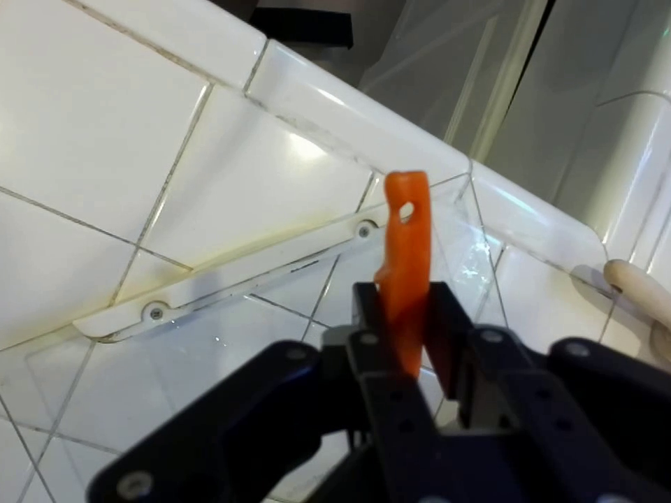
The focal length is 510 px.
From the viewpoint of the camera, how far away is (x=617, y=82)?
45.3 cm

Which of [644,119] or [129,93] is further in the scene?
[644,119]

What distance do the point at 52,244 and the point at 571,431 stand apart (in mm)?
261

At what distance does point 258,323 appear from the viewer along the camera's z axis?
1.000ft

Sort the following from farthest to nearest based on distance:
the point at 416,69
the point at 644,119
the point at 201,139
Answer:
the point at 416,69 > the point at 644,119 > the point at 201,139

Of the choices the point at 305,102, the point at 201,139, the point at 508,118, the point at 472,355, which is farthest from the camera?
the point at 508,118

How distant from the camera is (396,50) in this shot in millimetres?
1053

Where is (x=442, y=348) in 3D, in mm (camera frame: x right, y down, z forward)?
(31, 28, 150)

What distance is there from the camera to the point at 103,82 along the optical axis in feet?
0.883

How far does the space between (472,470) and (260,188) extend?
0.236 m

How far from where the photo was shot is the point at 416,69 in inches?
35.44

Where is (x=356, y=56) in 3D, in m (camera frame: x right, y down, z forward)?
(0.047, -0.458, 1.213)

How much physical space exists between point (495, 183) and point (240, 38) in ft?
0.638

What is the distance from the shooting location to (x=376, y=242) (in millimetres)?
329

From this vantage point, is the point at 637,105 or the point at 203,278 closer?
the point at 203,278

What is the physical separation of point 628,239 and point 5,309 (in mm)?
428

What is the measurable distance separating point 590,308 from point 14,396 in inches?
15.26

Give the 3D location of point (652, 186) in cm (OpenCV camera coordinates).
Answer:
(24.7, -5.1, 41.5)

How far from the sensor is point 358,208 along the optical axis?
325 mm

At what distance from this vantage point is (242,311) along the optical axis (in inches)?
11.85

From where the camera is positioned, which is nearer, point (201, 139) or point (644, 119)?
point (201, 139)

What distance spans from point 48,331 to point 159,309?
0.223 feet

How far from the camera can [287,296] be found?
310 mm
